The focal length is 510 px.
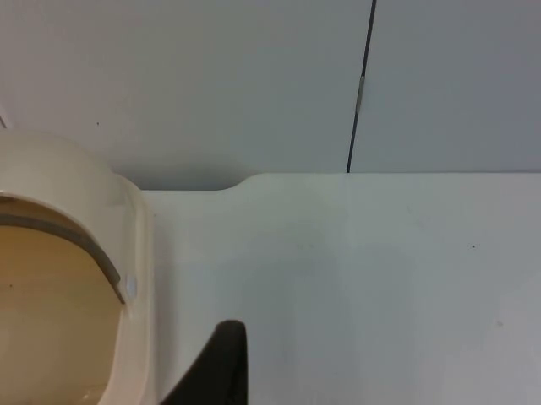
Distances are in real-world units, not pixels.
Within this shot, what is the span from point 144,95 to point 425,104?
0.30 m

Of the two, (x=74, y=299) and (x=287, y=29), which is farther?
(x=74, y=299)

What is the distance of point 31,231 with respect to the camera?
30.8 cm

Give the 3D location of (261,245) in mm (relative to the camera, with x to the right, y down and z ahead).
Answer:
(-9, 32, 585)

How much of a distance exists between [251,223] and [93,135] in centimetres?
21.0

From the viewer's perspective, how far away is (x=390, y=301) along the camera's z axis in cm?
53.5

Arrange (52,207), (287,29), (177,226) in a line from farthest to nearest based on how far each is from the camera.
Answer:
(177,226) → (287,29) → (52,207)

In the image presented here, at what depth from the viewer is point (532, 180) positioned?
0.64 metres

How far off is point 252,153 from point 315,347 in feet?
0.81

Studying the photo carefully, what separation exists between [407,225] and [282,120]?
0.19 meters

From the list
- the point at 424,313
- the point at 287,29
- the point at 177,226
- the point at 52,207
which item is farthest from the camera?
the point at 177,226

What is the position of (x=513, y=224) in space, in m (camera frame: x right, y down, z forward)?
(0.281, 0.009, 0.598)

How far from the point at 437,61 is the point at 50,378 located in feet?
1.57

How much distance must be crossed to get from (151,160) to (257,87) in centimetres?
17.6

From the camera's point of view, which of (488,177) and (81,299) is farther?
(488,177)

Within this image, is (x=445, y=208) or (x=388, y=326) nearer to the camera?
(x=388, y=326)

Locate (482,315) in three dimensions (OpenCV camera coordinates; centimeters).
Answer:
(21.5, 9.9, 52.5)

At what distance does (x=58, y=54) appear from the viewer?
0.51m

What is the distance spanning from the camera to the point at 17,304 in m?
0.53

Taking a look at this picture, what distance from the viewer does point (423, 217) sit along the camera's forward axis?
0.61m

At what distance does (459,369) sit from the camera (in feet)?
1.60

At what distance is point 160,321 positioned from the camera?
52.5cm

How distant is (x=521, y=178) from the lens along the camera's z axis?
0.65 metres
